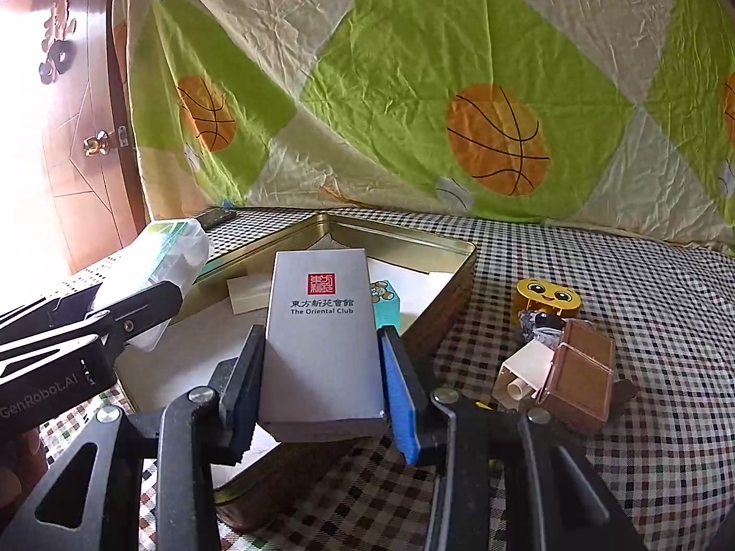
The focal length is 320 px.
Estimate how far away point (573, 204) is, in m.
0.360
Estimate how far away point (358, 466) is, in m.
0.142
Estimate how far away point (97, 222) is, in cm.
82.4
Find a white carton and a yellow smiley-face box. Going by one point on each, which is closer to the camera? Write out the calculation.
White carton: pixel (321, 392), depth ≈ 9.4 cm
Yellow smiley-face box: pixel (533, 292), depth ≈ 22.2 cm
Compare the depths: 9.4 < 22.2
Closer to the camera: white carton
